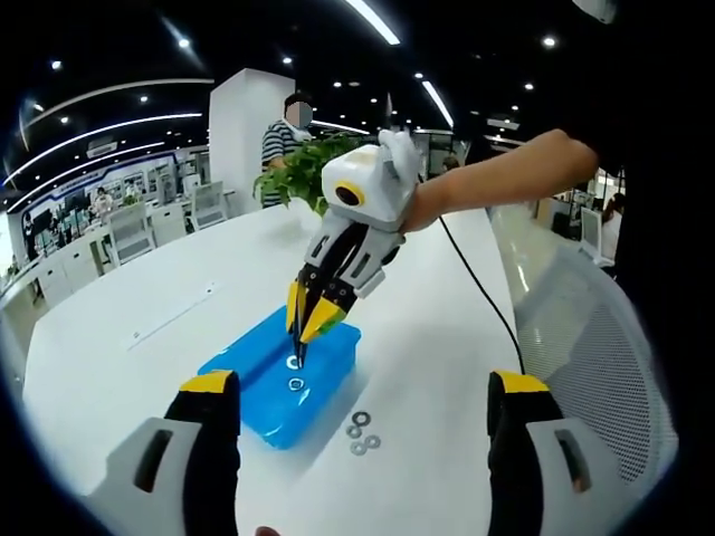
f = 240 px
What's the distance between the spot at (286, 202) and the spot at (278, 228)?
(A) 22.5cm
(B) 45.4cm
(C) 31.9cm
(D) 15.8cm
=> D
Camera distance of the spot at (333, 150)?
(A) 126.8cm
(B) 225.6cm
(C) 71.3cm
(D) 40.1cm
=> C
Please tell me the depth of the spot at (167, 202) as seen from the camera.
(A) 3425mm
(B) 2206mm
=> B
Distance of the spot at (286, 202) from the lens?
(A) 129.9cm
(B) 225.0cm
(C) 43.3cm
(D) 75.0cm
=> D
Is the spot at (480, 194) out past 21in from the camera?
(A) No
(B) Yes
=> A
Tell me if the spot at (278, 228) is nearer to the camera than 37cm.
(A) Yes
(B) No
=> B
